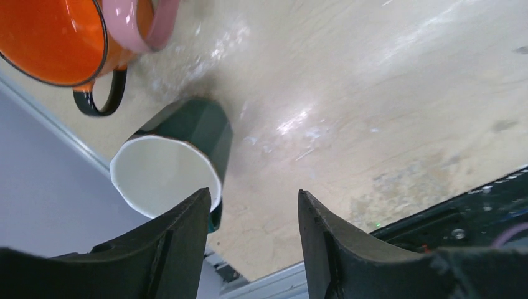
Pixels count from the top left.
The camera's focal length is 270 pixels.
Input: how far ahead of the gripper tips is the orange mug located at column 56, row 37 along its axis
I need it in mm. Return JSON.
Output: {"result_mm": 117}
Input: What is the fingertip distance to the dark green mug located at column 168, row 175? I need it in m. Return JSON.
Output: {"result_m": 0.093}
